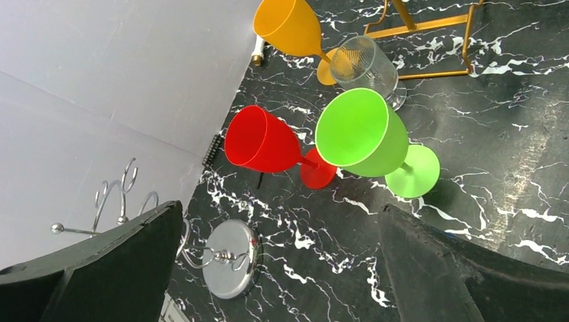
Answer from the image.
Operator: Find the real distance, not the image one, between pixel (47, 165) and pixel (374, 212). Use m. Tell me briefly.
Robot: They're about 0.561 meters apart.
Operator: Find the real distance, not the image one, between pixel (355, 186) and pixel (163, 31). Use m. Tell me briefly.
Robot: They're about 0.476 meters apart.
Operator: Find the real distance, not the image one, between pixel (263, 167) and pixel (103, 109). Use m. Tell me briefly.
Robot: They're about 0.368 meters apart.
